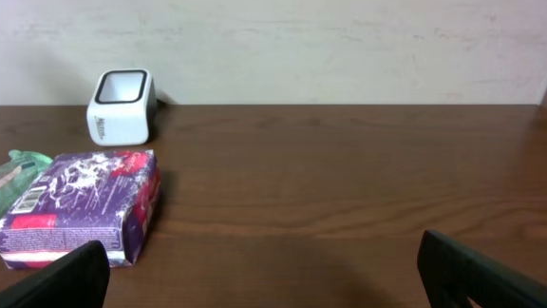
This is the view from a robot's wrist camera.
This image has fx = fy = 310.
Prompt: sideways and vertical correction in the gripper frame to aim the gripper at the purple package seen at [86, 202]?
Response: 6.2 inches to the left / 3.4 inches down

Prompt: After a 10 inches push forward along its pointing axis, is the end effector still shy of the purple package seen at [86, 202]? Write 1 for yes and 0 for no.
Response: 0

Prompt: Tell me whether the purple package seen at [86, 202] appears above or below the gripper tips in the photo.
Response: above

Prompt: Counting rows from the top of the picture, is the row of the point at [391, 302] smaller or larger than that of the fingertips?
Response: larger

